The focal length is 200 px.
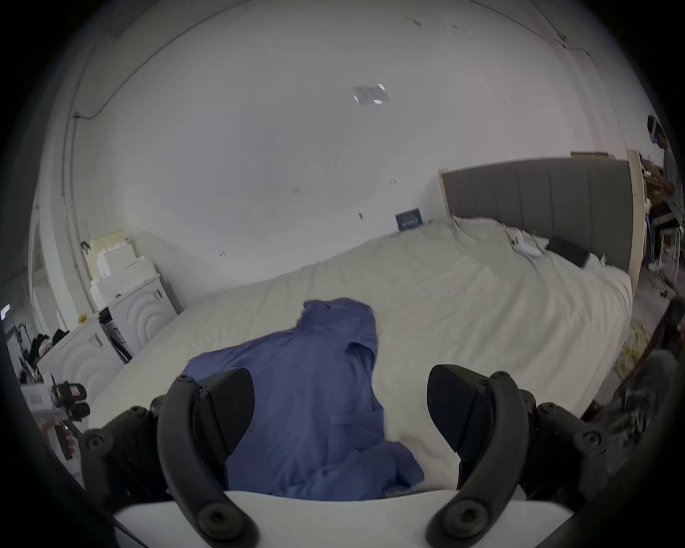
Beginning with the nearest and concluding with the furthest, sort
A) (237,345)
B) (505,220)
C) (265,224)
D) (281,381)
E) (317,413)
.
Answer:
(317,413)
(281,381)
(237,345)
(505,220)
(265,224)

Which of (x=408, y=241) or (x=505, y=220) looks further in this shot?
(x=408, y=241)

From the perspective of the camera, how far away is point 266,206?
1199 millimetres

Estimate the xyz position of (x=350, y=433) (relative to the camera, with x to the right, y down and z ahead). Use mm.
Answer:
(11, 236, 241)

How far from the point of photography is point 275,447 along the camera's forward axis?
0.801ft

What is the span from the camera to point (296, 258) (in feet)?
4.34

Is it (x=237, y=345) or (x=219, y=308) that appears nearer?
(x=237, y=345)

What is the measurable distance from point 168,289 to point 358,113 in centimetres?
198.0

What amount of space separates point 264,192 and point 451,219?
1165 millimetres

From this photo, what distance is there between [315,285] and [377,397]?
602mm

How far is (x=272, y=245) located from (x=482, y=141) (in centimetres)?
179.9

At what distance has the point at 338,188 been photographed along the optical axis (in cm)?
120.4

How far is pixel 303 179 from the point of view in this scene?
1.17 metres

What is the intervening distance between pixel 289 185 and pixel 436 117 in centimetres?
115.3

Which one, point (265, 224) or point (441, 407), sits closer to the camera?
point (441, 407)

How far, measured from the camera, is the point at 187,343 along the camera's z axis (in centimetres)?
66.9

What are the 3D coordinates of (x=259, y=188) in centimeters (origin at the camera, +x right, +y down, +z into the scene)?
(-53.1, -55.3, 115.9)

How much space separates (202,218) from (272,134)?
74.7 centimetres

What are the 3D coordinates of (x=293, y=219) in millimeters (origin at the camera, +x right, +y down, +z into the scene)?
(-317, -351, 1243)

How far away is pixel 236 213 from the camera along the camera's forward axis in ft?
3.92

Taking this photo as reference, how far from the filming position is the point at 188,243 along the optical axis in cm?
122.0

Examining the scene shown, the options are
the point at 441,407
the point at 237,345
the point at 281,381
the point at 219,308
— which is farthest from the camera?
the point at 219,308

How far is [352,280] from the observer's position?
0.78m
